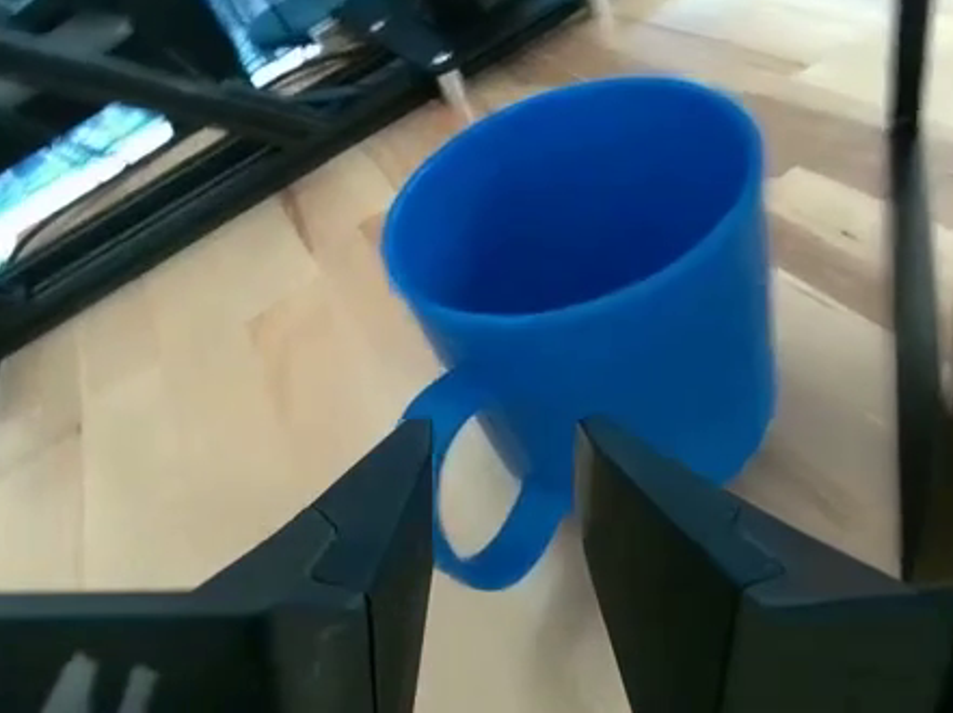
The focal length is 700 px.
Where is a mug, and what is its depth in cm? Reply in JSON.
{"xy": [573, 247], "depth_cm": 21.2}
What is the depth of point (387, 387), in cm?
27.3
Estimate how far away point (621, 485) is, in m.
0.08
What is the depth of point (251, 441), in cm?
28.3
